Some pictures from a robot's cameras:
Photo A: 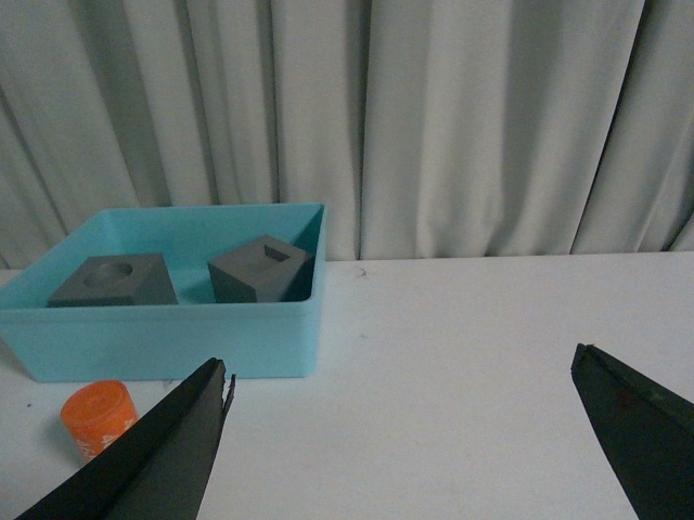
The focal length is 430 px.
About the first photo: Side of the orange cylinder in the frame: left.
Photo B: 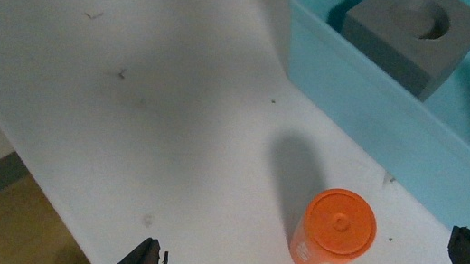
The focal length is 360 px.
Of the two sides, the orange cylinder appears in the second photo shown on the right.
